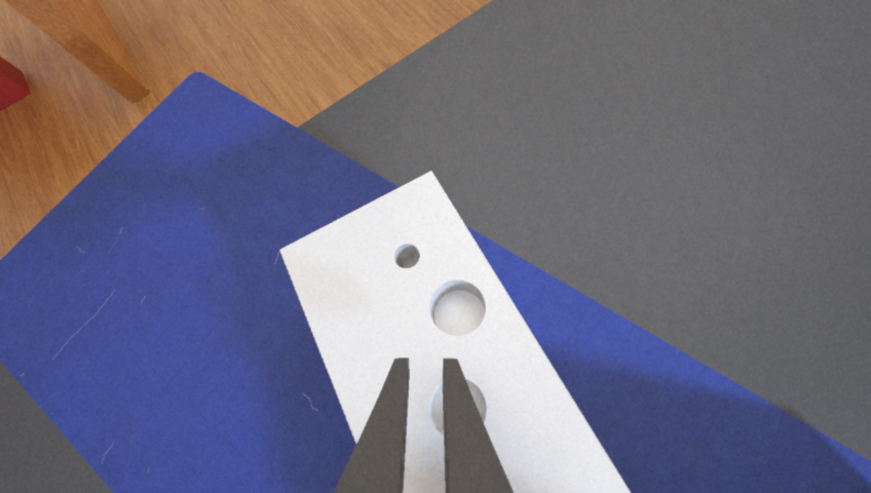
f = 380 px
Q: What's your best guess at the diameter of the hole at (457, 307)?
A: About 23 millimetres
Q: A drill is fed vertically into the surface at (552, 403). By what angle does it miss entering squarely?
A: About 0°
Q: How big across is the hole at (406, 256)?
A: About 11 millimetres
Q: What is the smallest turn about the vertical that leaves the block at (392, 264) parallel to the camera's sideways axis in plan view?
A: About 62°
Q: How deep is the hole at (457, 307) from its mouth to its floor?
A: About 19 millimetres
